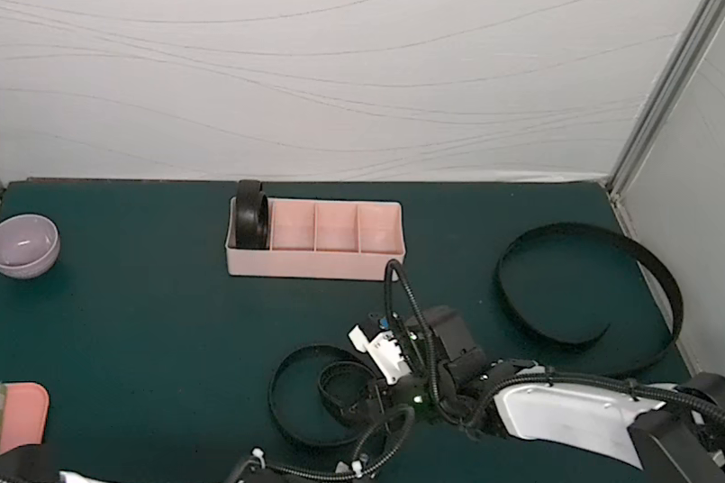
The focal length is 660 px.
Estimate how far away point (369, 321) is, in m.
0.85
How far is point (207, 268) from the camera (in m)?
1.10
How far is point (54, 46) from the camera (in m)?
1.03
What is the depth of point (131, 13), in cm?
100.4
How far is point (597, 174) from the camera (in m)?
1.28
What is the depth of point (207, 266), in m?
1.09
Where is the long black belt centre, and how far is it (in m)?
(251, 214), 1.029 m
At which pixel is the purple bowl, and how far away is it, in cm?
(22, 246), 109.9 cm
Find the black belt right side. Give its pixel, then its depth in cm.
(668, 284), 107.8 cm
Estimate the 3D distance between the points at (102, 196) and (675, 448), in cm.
103.4
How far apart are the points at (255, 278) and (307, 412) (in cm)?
24.5
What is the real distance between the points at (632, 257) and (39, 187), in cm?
107.4
